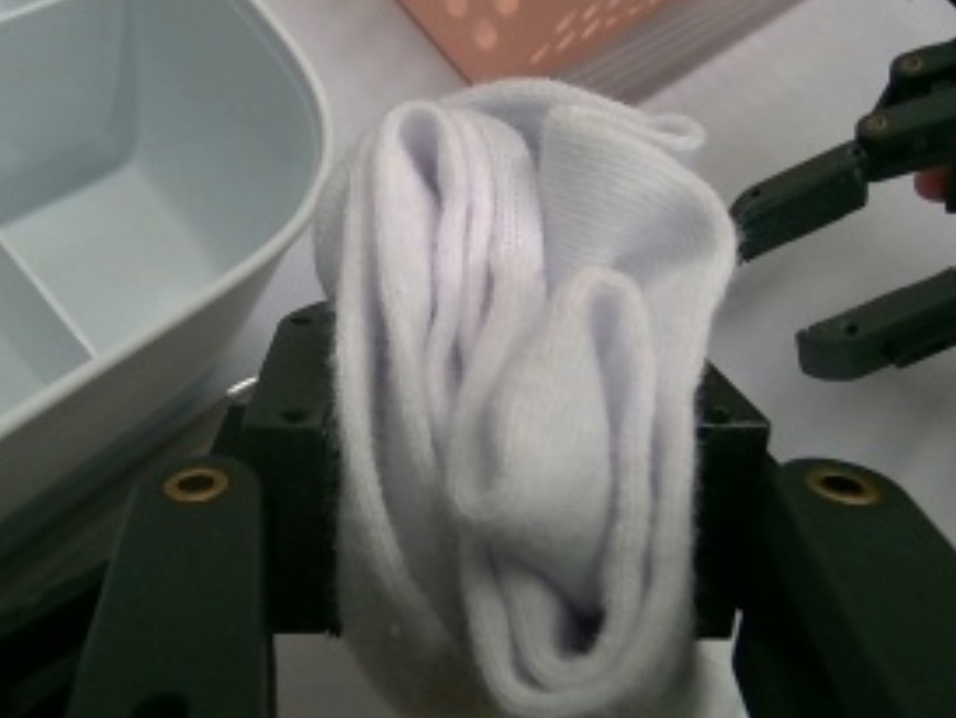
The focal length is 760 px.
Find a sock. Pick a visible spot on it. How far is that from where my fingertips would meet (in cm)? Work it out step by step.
Where the fingertips would meet: at (459, 366), depth ≈ 11.2 cm
Sock: at (527, 422), depth ≈ 6.7 cm
Forward = object depth - fingertip depth = 6.7 - 11.2 = -4.5 cm
Right of the fingertips ≈ 0.2 cm
Down from the fingertips ≈ 0.4 cm
Distance = √(forward² + right² + down²) = √((-4.5)² + 0.2² + 0.4²) = 4.5 cm
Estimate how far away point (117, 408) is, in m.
0.139
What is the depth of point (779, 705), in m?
0.068
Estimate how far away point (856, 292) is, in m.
0.302
